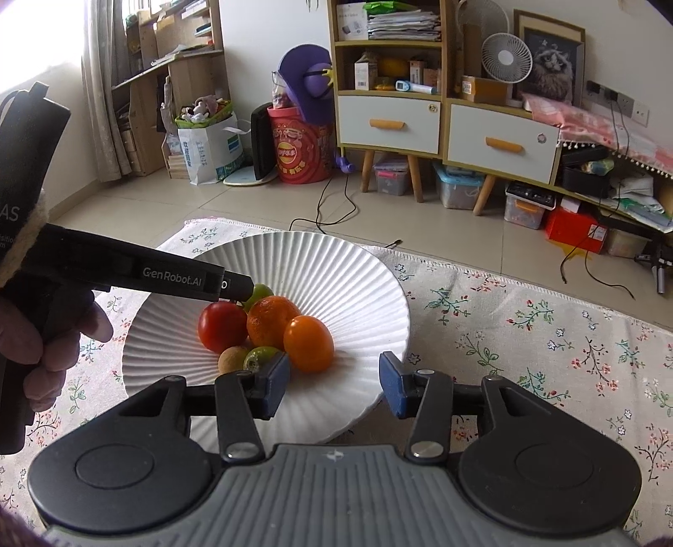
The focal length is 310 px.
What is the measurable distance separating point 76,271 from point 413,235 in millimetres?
931

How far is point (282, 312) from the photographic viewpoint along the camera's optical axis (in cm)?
21.0

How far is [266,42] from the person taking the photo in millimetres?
1123

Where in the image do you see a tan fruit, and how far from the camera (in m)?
[231,360], 0.195 m

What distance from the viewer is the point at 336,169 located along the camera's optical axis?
1325 mm

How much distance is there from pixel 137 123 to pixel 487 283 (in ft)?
7.10

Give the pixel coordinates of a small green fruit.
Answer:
[261, 356]

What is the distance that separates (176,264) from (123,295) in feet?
0.82

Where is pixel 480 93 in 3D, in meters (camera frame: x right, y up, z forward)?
(0.443, 0.580, 0.736)

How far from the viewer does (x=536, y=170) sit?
789 mm

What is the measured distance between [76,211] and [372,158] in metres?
1.86

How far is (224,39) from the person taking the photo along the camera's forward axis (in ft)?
3.88

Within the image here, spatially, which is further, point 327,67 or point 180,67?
point 180,67

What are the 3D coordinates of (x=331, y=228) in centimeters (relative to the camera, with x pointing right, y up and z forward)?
(-0.8, 18.4, 100.0)

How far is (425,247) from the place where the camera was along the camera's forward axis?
892 mm

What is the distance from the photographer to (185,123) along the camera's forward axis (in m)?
1.21

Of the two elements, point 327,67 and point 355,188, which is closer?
point 327,67

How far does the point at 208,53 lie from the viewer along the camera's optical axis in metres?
1.18
